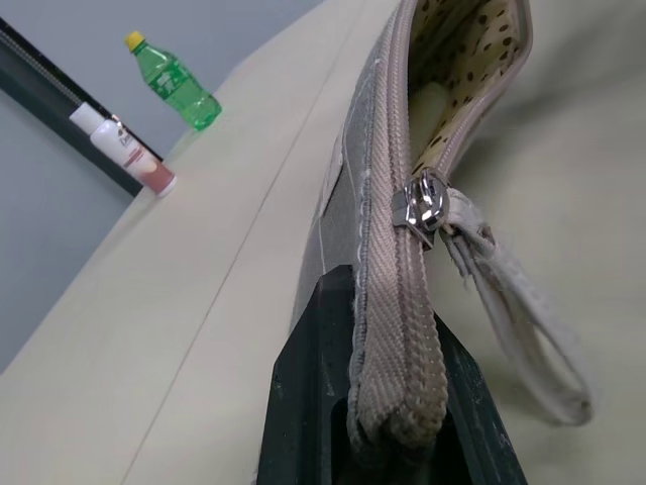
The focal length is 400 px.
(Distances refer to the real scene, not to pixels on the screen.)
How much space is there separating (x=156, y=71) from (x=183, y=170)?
148 millimetres

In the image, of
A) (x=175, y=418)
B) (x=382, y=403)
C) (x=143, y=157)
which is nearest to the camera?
(x=382, y=403)

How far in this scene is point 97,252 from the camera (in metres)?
0.651

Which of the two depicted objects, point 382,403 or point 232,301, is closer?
point 382,403

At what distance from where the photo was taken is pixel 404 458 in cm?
5.8

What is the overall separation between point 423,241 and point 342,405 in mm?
31

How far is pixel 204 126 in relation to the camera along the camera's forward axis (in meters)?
0.642

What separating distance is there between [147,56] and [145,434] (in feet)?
1.778

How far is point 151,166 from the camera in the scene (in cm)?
52.5

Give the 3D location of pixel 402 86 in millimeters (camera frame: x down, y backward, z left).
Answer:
(-37, -93, -19)

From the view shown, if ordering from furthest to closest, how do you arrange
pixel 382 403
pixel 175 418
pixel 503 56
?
pixel 175 418, pixel 503 56, pixel 382 403

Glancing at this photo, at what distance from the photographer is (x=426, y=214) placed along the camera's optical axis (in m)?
0.069

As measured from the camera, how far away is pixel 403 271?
0.216ft

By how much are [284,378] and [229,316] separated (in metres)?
0.202

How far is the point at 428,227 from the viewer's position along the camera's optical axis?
70mm

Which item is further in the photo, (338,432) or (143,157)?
(143,157)

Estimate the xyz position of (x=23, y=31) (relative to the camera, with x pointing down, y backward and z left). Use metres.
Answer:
(-0.397, -0.728, 0.551)

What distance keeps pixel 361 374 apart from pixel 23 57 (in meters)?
0.937

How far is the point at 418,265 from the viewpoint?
0.067 metres

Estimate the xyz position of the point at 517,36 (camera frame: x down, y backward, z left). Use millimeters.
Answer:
(-72, -135, -67)

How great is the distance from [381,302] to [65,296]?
68.6 centimetres

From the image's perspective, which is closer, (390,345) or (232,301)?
(390,345)

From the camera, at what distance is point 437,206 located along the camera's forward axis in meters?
0.069
